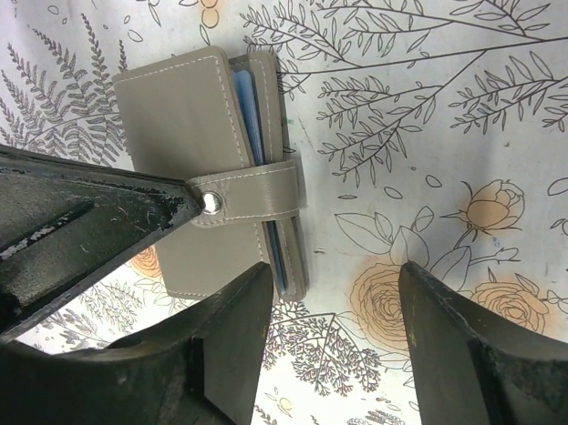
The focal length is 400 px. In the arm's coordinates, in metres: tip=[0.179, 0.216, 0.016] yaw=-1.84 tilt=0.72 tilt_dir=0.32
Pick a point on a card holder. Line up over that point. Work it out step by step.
Card holder: at (177, 97)
Where the gripper would land: (352, 257)
Offset right in the picture: about -0.069 m
Offset up in the picture: about 0.064 m
Picture right, in the arm's axes = (cos(yaw), sin(yaw)) = (cos(-1.84), sin(-1.84)) = (-0.266, -0.964)
Picture up, in the arm's axes = (-sin(yaw), cos(yaw)) = (0.964, -0.266)
Move = offset right * picture right + offset up * picture up = -0.069 * (-0.266, -0.964) + 0.064 * (0.964, -0.266) = (0.080, 0.049) m
Target = tip + move = (0.179, 0.216) + (0.080, 0.049) = (0.259, 0.265) m
Length of the move = sqrt(0.080^2 + 0.049^2) = 0.094 m
Already lined up (within 0.02 m)? 0.094 >= 0.02, so no
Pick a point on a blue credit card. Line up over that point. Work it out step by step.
Blue credit card: at (242, 76)
Where the gripper would land: (352, 257)
Offset right in the picture: about -0.041 m
Offset up in the picture: about 0.071 m
Picture right, in the arm's axes = (cos(yaw), sin(yaw)) = (cos(-1.84), sin(-1.84)) = (-0.266, -0.964)
Picture up, in the arm's axes = (-sin(yaw), cos(yaw)) = (0.964, -0.266)
Move = offset right * picture right + offset up * picture up = -0.041 * (-0.266, -0.964) + 0.071 * (0.964, -0.266) = (0.079, 0.021) m
Target = tip + move = (0.179, 0.216) + (0.079, 0.021) = (0.258, 0.237) m
Length of the move = sqrt(0.079^2 + 0.021^2) = 0.082 m
Already lined up (within 0.02 m)? 0.082 >= 0.02, so no
